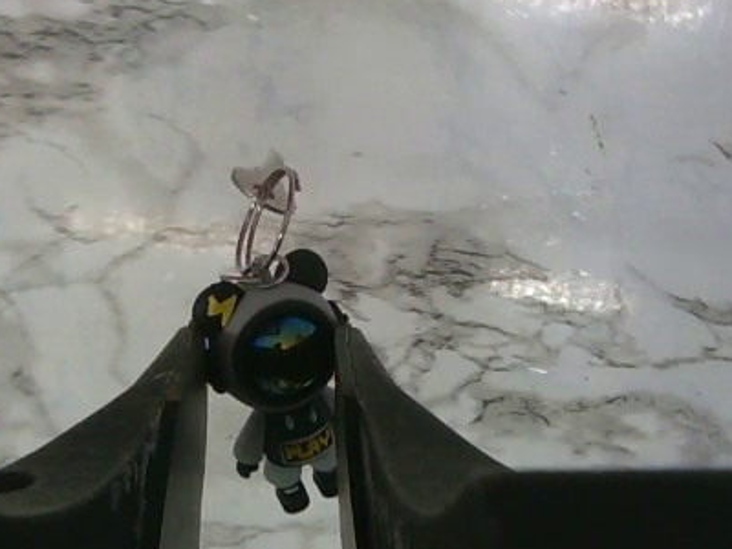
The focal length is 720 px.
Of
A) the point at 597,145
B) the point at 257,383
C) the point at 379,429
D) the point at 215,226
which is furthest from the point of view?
the point at 215,226

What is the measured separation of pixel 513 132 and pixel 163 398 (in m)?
0.16

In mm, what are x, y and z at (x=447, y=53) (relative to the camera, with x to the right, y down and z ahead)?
(25, -69, 224)

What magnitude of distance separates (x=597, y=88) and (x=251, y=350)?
0.15m

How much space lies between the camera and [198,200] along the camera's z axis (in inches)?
9.72

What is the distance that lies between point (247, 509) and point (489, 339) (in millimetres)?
119

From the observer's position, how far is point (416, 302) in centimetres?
25.1

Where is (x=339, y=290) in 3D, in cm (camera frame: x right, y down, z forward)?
(-1.0, 0.5, 25.3)

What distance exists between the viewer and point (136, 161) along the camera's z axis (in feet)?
0.80

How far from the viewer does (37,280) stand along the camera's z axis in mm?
263

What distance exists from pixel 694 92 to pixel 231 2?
0.14 m

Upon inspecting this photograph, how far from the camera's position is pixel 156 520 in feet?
0.27

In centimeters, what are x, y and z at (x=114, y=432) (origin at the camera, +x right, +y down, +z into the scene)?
(-3.1, 2.0, 8.8)

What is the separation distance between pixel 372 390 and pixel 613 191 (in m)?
0.16

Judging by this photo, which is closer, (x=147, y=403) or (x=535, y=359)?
(x=147, y=403)

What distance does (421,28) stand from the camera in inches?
8.76

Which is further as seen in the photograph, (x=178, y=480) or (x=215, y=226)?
(x=215, y=226)

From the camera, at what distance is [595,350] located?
0.25 meters

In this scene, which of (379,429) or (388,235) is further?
(388,235)

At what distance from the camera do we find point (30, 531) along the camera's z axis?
4.5cm

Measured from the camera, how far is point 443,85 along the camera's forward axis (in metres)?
0.23

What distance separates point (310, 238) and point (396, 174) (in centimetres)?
3.7

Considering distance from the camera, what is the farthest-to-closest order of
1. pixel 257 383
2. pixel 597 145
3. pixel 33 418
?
pixel 33 418
pixel 597 145
pixel 257 383
